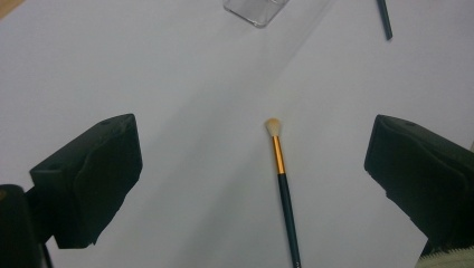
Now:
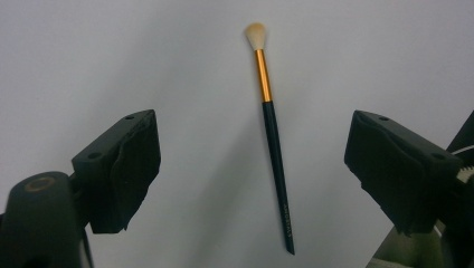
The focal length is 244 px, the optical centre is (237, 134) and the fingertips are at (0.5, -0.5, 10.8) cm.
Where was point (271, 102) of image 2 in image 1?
[284, 173]
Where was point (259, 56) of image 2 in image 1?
[275, 140]
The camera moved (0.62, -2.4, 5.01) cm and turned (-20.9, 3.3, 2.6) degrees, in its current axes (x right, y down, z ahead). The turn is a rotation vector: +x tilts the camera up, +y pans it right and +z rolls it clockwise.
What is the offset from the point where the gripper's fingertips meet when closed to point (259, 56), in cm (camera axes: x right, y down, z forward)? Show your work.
Match in image 1: (275, 140)
Lens distortion: small, but the shift is too small to rely on once the turn is undone
Depth ≈ 16.5 cm
Right of the camera = (x - centre x) × depth / focal length = (259 - 237) × 16.5 / 244 = 1.5 cm
Down from the camera = (y - centre y) × depth / focal length = (56 - 134) × 16.5 / 244 = -5.3 cm
From the fingertips = (right, down, depth) - fingertips = (1.5, -5.3, 16.5) - (0.5, -0.5, 10.8) = (1.0, -4.8, 5.7) cm
Between the fingers? no
